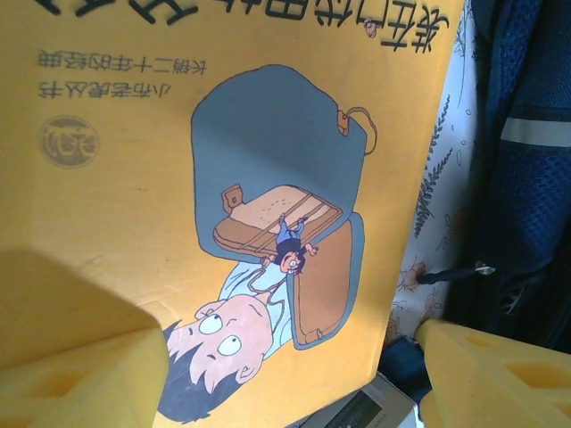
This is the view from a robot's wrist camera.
Looking at the book at [223, 178] and the spot at pixel [318, 270], the one further back is the spot at pixel [318, 270].
Of the two, the spot at pixel [380, 146] and the spot at pixel [452, 70], the one nearest the camera is the spot at pixel [380, 146].
Between the spot at pixel [157, 235] and the spot at pixel [357, 270], the one that lies farther from the camera is the spot at pixel [357, 270].
Relative to the camera, the spot at pixel [309, 391] sits at a depth of 140 mm.
